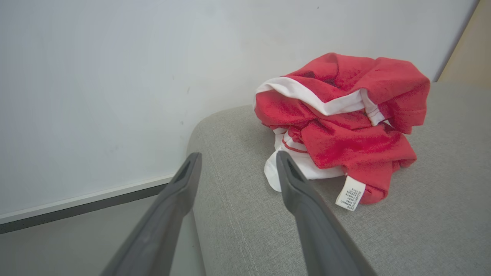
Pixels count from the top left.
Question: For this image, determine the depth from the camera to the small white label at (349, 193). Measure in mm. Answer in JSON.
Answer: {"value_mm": 170}

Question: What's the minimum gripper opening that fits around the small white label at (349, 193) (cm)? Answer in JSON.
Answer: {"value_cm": 1.9}

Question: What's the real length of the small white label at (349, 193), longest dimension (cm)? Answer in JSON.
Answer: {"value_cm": 2.7}

